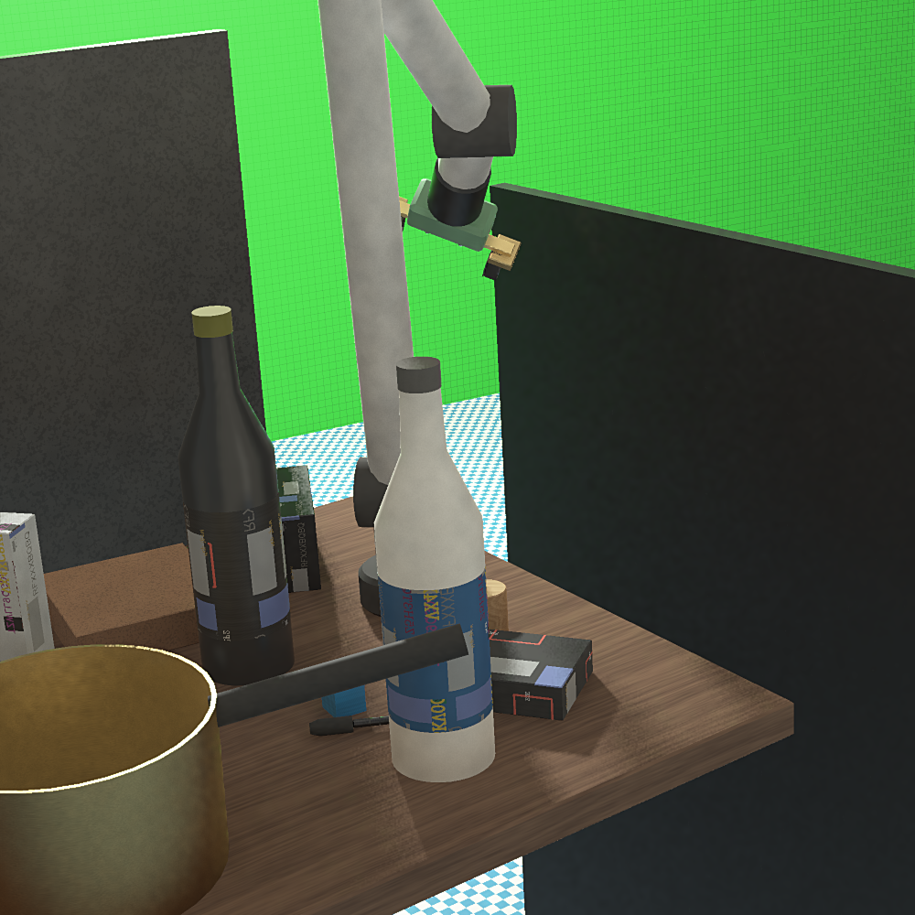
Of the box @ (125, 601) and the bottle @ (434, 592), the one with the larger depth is the box.
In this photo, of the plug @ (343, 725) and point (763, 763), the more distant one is point (763, 763).
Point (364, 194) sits 1.4m from the camera.
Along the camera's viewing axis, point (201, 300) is 1.9m out.
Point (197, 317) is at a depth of 1.3m.
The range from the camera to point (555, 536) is 1.9m.
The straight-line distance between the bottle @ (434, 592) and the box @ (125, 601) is 0.4m.
